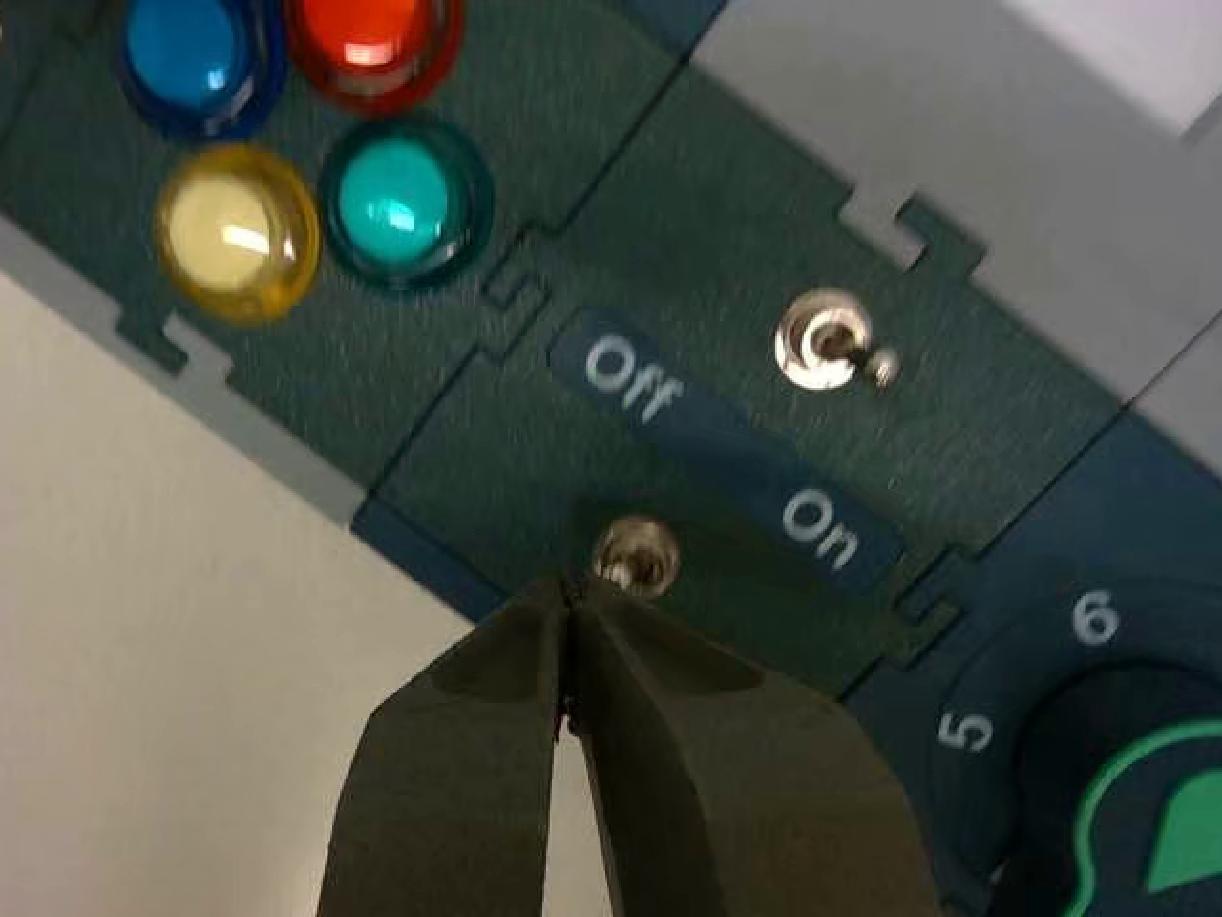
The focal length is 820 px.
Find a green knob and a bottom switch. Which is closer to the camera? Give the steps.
Green knob: pixel (1209, 820), depth ≈ 13.7 cm
Bottom switch: pixel (636, 556), depth ≈ 16.1 cm
Depths: 13.7 < 16.1
Answer: green knob
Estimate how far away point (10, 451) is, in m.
0.27
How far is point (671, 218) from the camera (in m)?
0.15
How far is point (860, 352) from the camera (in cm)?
14.8
